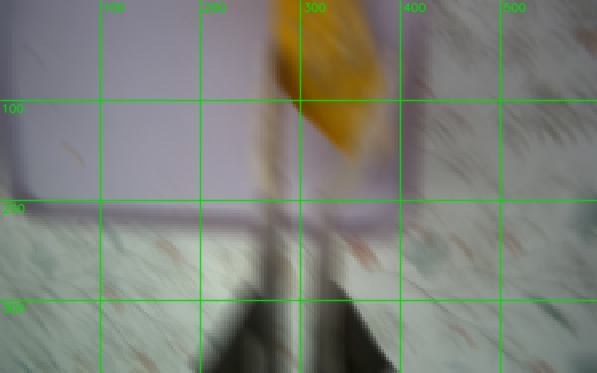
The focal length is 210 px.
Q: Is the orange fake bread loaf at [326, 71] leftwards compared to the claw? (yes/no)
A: no
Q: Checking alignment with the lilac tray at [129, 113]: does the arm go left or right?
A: left
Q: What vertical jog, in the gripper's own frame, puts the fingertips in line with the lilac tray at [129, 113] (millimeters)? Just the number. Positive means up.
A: +54
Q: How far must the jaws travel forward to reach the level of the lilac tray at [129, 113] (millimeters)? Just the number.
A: 137
